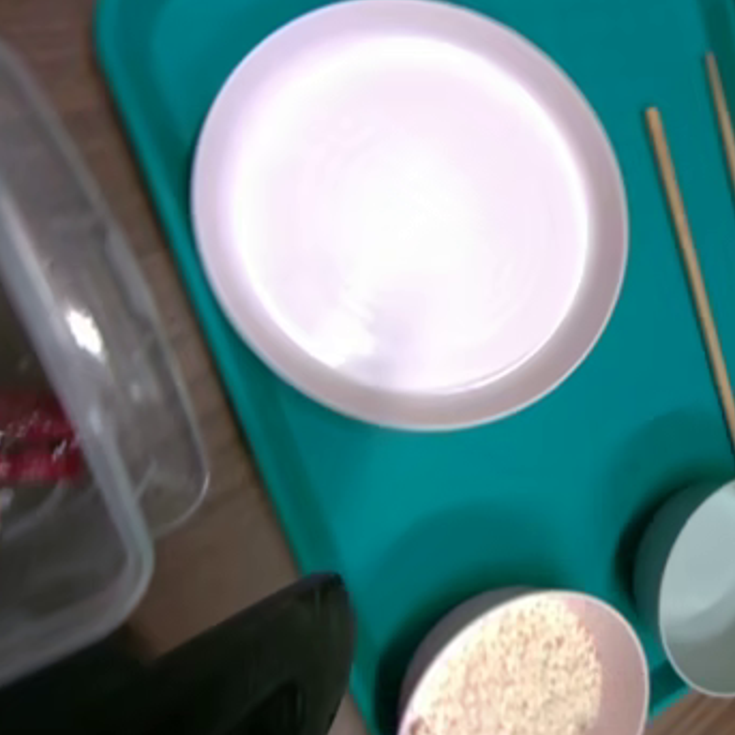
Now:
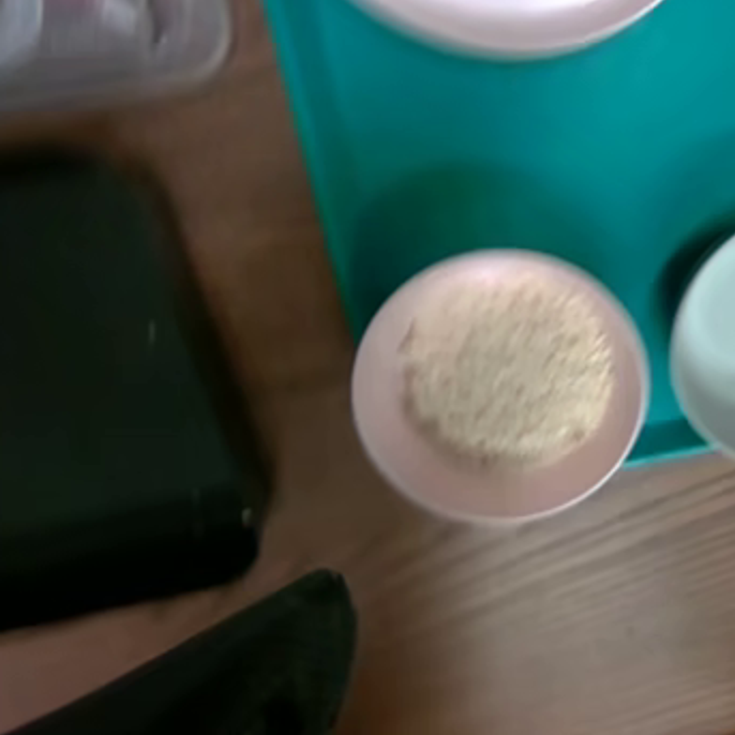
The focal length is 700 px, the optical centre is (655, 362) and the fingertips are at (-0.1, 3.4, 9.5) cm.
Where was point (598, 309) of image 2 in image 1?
[573, 606]
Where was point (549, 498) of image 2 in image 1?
out of view
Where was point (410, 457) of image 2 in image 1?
out of view
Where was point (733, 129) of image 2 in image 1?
[647, 424]
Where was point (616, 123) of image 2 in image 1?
[558, 447]
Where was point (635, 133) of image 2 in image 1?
[574, 450]
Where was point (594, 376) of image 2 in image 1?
[585, 666]
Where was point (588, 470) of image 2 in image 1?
out of view
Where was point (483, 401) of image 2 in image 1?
[493, 730]
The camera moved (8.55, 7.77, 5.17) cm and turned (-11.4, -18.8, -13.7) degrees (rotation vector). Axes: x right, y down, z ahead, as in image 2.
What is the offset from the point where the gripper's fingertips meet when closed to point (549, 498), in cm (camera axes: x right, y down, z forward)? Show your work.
Match in image 1: out of view, so can't triangulate
Depth: about 31.1 cm
Right of the camera = (x - centre x) * depth / focal length = (549 - 655) * 31.1 / 700 = -4.7 cm
Down from the camera = (y - centre y) * depth / focal length = (498 - 362) * 31.1 / 700 = 6.0 cm
Offset = (right, down, depth) - fingertips = (-4.7, 6.0, 31.1) - (-0.1, 3.4, 9.5) = (-4.6, 2.6, 21.6) cm
Between the fingers? no
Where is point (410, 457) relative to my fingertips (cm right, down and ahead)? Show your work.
Match in image 1: out of view, so can't triangulate
Depth: about 30.7 cm
Right of the camera = (x - centre x) * depth / focal length = (410 - 655) * 30.7 / 700 = -10.7 cm
Down from the camera = (y - centre y) * depth / focal length = (457 - 362) * 30.7 / 700 = 4.2 cm
Offset = (right, down, depth) - fingertips = (-10.7, 4.2, 30.7) - (-0.1, 3.4, 9.5) = (-10.6, 0.8, 21.2) cm
Between the fingers? no
